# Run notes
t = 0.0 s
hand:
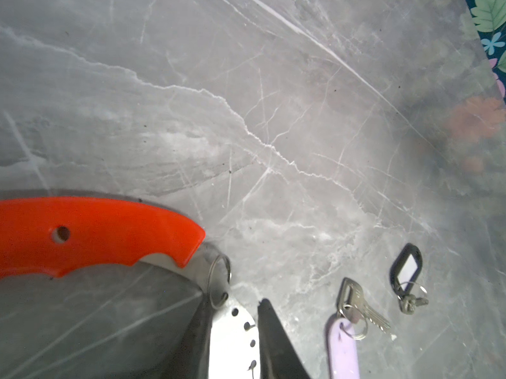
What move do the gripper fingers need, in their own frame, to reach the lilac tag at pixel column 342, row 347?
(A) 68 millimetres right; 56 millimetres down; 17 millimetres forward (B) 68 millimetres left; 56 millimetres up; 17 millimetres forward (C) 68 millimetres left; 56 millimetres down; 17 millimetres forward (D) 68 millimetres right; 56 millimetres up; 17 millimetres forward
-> A
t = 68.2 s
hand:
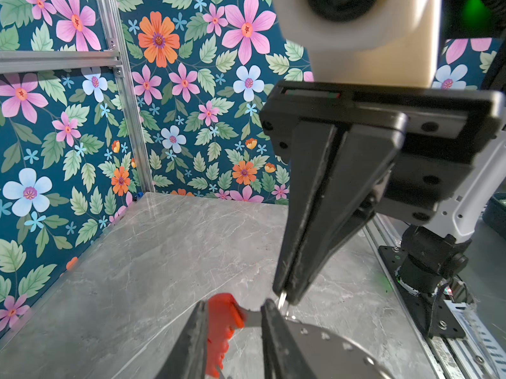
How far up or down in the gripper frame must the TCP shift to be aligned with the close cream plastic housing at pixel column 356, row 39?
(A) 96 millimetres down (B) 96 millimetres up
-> B
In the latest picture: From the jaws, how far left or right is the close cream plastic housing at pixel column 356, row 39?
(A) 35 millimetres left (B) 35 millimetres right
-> B
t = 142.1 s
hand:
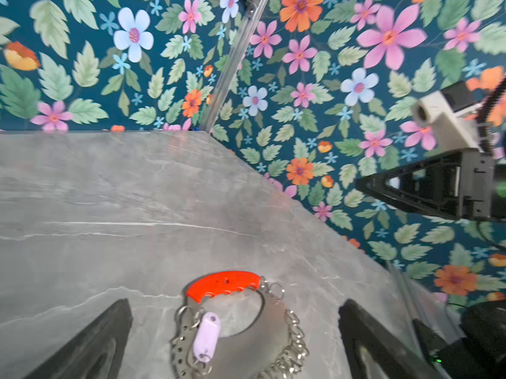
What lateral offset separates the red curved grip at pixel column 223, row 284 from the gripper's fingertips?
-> 14 millimetres left
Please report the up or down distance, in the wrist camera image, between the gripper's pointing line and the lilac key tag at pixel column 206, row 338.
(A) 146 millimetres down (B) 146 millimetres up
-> A
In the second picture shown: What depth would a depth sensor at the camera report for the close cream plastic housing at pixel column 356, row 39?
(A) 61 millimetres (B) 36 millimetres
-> A
